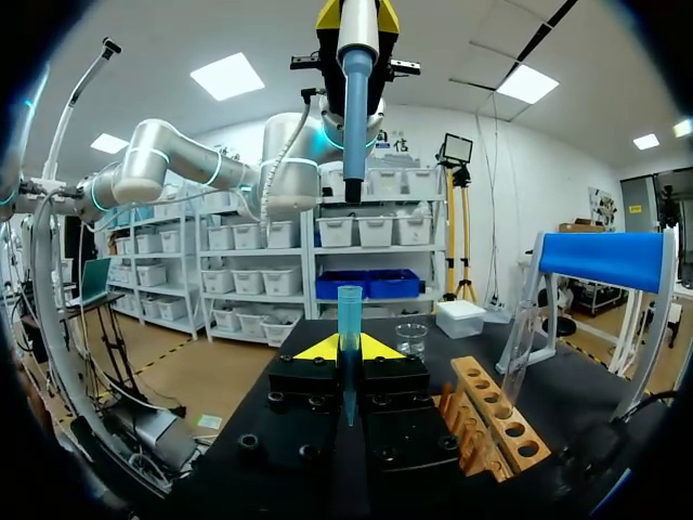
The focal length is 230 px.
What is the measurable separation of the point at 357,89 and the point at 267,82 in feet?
8.070

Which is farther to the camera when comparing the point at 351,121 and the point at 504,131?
the point at 504,131

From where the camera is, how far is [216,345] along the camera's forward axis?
1.928 metres

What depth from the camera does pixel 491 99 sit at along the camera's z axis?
184.2cm

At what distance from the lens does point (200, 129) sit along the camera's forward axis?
2.313 m

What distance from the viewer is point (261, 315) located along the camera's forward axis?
1938 mm

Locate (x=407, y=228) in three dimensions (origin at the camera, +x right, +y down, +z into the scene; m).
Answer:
(0.447, -0.199, 1.770)

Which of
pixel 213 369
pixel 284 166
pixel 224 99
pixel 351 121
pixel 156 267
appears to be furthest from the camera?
pixel 156 267

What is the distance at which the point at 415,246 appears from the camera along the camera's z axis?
180.4 centimetres

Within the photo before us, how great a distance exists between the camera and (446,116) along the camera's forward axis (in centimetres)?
226.2

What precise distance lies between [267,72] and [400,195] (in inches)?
68.48

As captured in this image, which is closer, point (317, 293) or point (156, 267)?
point (317, 293)

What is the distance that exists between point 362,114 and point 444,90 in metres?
2.664

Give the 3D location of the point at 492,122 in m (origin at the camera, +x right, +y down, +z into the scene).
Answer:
(1.859, -1.716, 2.231)

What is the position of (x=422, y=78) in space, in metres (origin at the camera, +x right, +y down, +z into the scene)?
(0.723, -1.762, 1.729)

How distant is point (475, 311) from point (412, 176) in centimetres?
152.2

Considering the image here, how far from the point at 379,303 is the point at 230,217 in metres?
1.929

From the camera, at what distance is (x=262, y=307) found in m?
2.198

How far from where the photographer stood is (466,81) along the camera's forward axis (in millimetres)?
1647

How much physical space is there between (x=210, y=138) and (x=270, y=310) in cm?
242.5

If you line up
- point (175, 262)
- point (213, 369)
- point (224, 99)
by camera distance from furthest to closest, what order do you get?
point (175, 262)
point (224, 99)
point (213, 369)

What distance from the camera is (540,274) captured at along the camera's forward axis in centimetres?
30.9

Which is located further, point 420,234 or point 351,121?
point 420,234
